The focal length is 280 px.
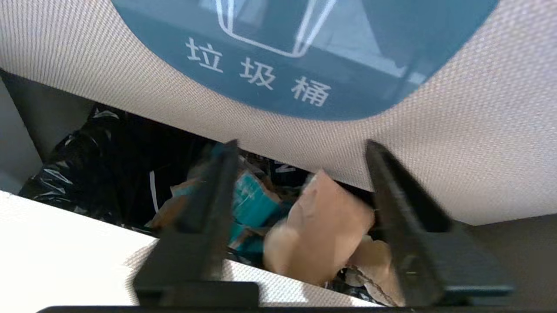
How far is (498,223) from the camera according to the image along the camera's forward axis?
0.193 metres
